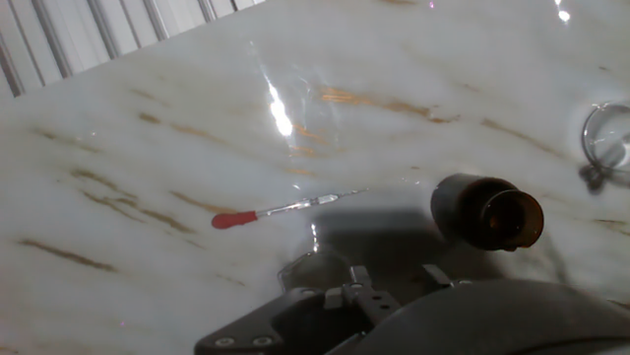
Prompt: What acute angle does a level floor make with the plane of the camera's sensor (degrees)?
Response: 3 degrees

